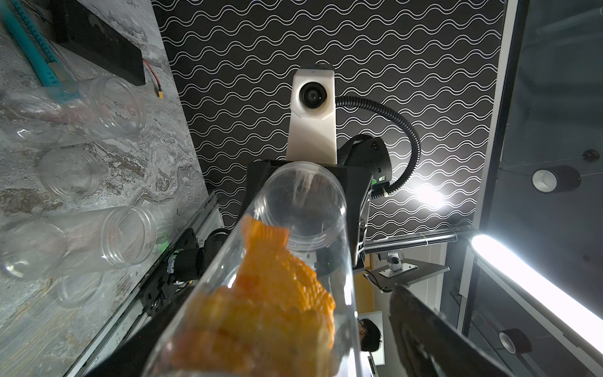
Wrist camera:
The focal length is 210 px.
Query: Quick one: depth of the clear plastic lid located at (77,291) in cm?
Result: roughly 28.1cm
